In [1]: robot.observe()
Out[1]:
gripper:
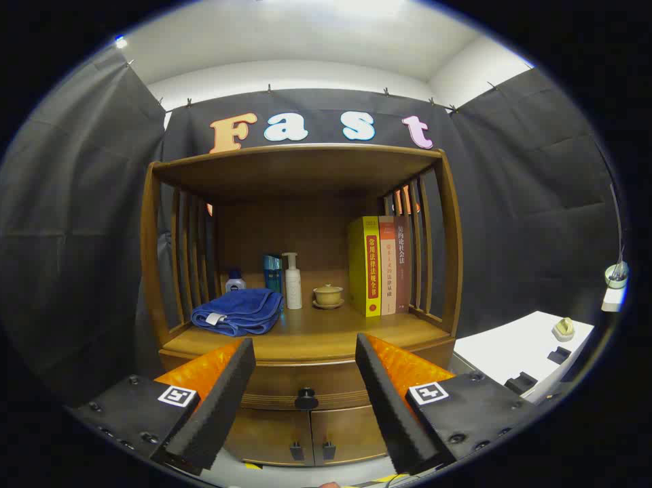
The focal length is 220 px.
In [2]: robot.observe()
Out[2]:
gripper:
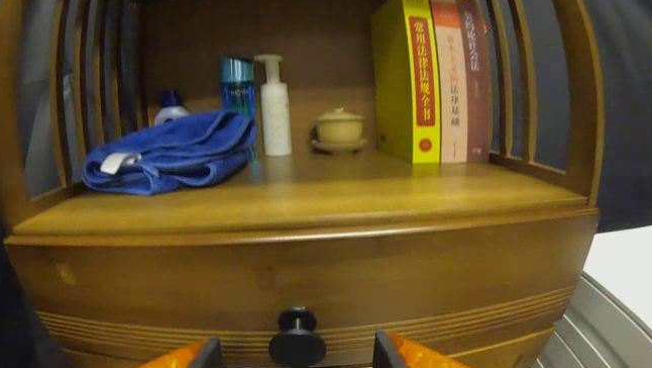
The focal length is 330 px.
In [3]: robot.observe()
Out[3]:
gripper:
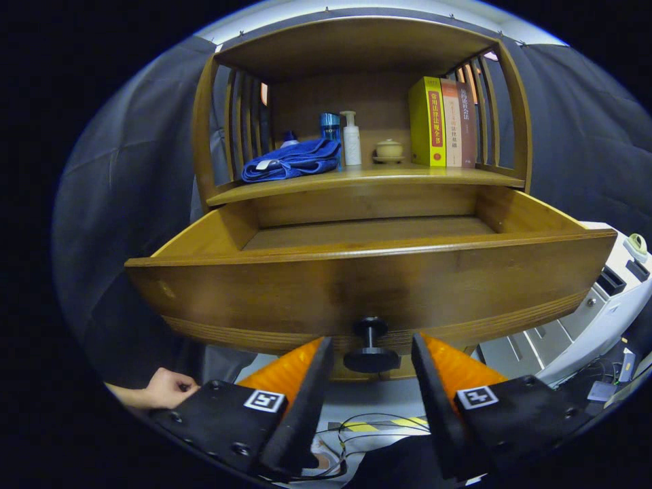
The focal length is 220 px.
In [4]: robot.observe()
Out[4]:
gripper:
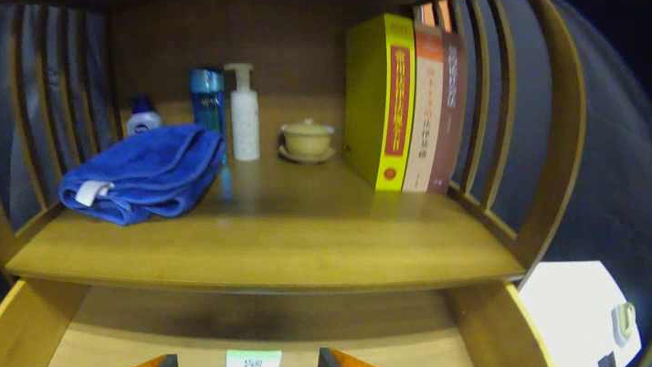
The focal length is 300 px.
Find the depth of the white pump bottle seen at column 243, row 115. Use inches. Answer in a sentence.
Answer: The camera's distance to the white pump bottle seen at column 243, row 115 comes out to 18.1 inches.
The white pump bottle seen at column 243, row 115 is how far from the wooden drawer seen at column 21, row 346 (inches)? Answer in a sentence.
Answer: The Euclidean distance from the wooden drawer seen at column 21, row 346 to the white pump bottle seen at column 243, row 115 measures 18.6 inches.
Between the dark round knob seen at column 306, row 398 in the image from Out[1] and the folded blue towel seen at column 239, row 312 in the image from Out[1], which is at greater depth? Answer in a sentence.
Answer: Of the dark round knob seen at column 306, row 398 in the image from Out[1] and the folded blue towel seen at column 239, row 312 in the image from Out[1], the one sitting further away is the folded blue towel.
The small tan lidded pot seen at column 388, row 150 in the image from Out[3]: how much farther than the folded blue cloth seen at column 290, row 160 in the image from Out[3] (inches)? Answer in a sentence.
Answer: The difference in camera distance, the small tan lidded pot seen at column 388, row 150 in the image from Out[3] minus the folded blue cloth seen at column 290, row 160 in the image from Out[3], is 4.3 inches.
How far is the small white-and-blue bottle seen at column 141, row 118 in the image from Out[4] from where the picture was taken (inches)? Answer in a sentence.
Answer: The picture puts the small white-and-blue bottle seen at column 141, row 118 in the image from Out[4] at a depth of 16.7 inches.
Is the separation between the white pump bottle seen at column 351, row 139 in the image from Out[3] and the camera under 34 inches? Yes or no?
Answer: yes
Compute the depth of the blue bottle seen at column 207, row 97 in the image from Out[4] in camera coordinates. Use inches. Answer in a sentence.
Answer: The scene depth at the blue bottle seen at column 207, row 97 in the image from Out[4] is 16.5 inches.
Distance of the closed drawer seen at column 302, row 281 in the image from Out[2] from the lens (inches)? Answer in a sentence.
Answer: The closed drawer seen at column 302, row 281 in the image from Out[2] is at a depth of 8.9 inches.
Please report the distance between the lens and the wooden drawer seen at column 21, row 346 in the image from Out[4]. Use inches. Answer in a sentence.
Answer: The wooden drawer seen at column 21, row 346 in the image from Out[4] has a depth from the camera of 5.0 inches.
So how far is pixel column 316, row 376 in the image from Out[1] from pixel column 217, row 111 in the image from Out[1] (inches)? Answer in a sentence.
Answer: The segment joining pixel column 316, row 376 in the image from Out[1] and pixel column 217, row 111 in the image from Out[1] has a length of 61.7 inches.
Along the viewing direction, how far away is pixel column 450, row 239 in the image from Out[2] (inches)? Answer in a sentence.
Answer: Relative to the camera, pixel column 450, row 239 in the image from Out[2] sits at a depth of 9.0 inches.
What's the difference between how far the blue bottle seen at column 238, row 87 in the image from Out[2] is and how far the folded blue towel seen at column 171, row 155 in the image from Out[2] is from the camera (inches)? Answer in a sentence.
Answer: The additional distance from the camera to the blue bottle seen at column 238, row 87 in the image from Out[2], beyond the folded blue towel seen at column 171, row 155 in the image from Out[2], is 6.7 inches.
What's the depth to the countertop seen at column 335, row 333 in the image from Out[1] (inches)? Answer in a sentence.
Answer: The countertop seen at column 335, row 333 in the image from Out[1] has a depth from the camera of 16.6 inches.
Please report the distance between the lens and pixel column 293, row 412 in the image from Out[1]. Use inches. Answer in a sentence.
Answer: The estimated depth of pixel column 293, row 412 in the image from Out[1] from the camera is 11.0 inches.
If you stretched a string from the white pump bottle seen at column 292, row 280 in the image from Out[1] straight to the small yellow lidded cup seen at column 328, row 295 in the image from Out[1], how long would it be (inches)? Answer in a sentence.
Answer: From the white pump bottle seen at column 292, row 280 in the image from Out[1] to the small yellow lidded cup seen at column 328, row 295 in the image from Out[1] it is 4.6 inches.
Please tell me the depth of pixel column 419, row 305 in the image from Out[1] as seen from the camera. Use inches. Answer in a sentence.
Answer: Pixel column 419, row 305 in the image from Out[1] is at a depth of 19.8 inches.
